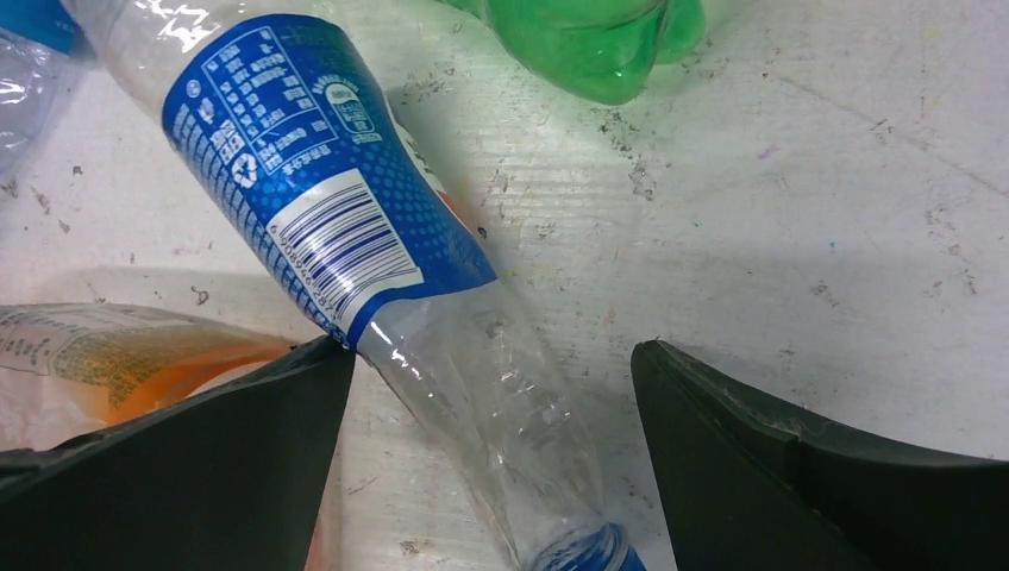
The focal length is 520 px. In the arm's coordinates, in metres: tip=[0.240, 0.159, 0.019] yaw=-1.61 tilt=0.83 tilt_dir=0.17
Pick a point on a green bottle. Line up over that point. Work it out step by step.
Green bottle: pixel (590, 42)
Spot straight below the gripper: (490, 347)
Gap right in the image: about 0.029 m
Gap up in the image: about 0.071 m
Image right, in the arm's axes = (cos(yaw), sin(yaw)) = (cos(-1.61), sin(-1.61)) = (-0.039, -0.999)
Image up, in the arm's axes = (-sin(yaw), cos(yaw)) = (0.999, -0.039)
Move = gap right * image right + gap up * image up = 0.029 * (-0.039, -0.999) + 0.071 * (0.999, -0.039) = (0.070, -0.032) m
Goal = tip + move = (0.240, 0.159) + (0.070, -0.032) = (0.310, 0.127) m
Distance to move = sqrt(0.070^2 + (-0.032)^2) = 0.077 m
Lined up already (within 0.02 m)? 0.077 >= 0.02, so no
